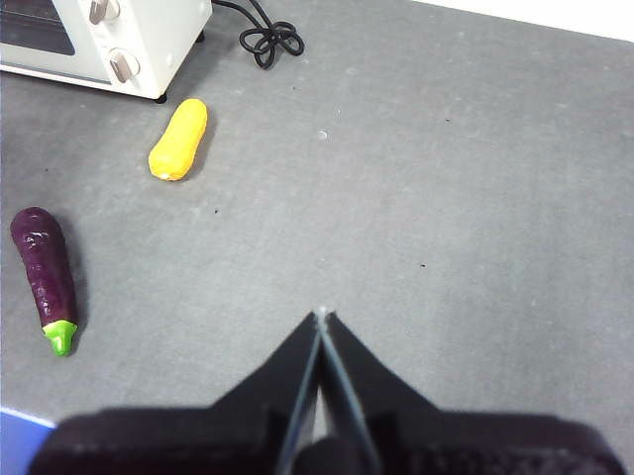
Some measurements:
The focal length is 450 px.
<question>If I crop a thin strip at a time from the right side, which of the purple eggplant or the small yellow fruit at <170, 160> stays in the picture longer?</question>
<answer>the purple eggplant</answer>
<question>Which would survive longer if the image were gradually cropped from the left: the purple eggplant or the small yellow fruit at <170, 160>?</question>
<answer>the small yellow fruit</answer>
